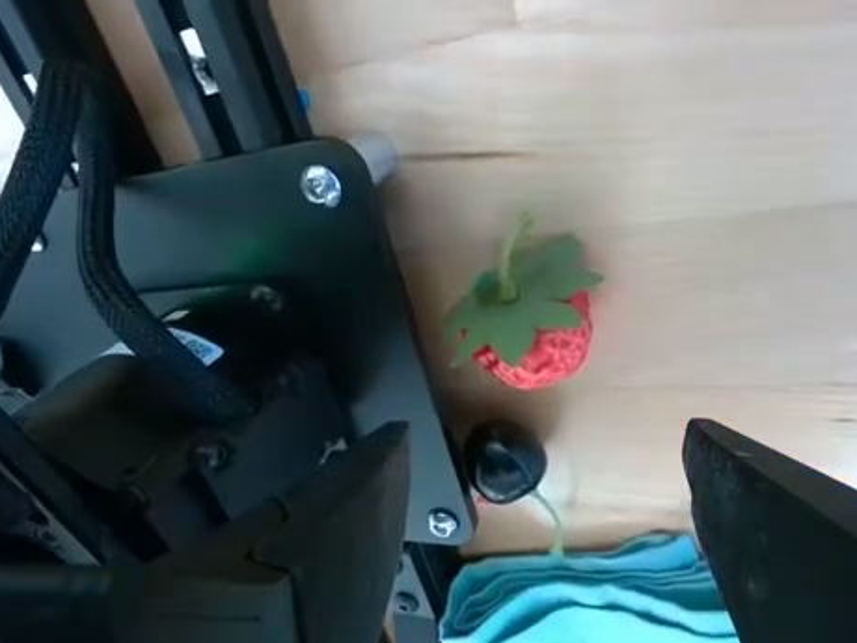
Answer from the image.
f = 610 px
the red strawberry camera range:
0.15 m
the small dark berry up/down from approach axis (gripper frame):
down by 0.04 m
end effector tip to the teal cloth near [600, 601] distance:
0.12 m
the small dark berry along-axis offset from fingertips:
0.06 m
